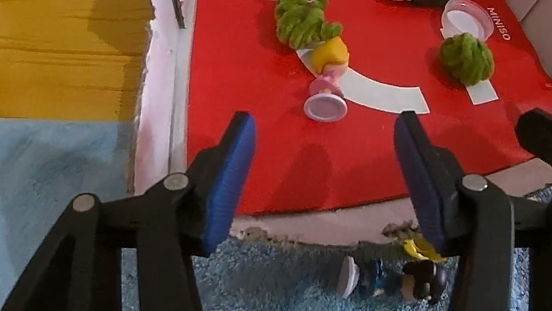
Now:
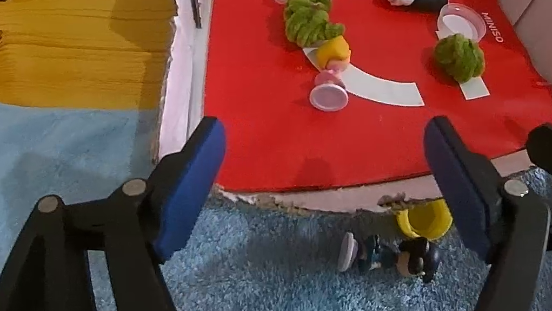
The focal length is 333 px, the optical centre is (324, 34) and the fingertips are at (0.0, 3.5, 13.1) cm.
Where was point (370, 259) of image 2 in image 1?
[372, 286]
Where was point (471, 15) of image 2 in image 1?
[477, 11]
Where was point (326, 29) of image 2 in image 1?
[321, 29]
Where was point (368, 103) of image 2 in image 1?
[369, 111]
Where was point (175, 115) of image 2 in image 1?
[154, 127]
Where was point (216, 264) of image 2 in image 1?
[206, 290]
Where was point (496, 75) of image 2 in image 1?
[504, 77]
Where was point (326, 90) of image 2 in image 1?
[322, 100]
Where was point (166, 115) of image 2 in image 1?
[143, 129]
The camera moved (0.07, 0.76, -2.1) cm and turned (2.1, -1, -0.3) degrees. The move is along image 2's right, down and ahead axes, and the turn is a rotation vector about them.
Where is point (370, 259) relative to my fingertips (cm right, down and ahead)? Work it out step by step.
Same point in image 1: (372, 286)
Lens distortion: too large to triangulate
Estimated depth ≈ 12.9 cm
Right of the camera ≈ 2.1 cm
Down from the camera ≈ 10.5 cm
Offset = (right, down, depth) - fingertips = (2.1, 10.5, 12.9) - (0.0, 3.5, 13.1) = (2.1, 7.0, -0.2) cm
Would closing now pinch that exact spot? no
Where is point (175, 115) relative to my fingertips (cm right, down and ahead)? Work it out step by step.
Same point in image 1: (154, 127)
Lens distortion: too large to triangulate
Estimated depth ≈ 14.6 cm
Right of the camera ≈ -7.2 cm
Down from the camera ≈ 3.9 cm
Offset = (right, down, depth) - fingertips = (-7.2, 3.9, 14.6) - (0.0, 3.5, 13.1) = (-7.2, 0.4, 1.5) cm
Would closing now pinch that exact spot? no
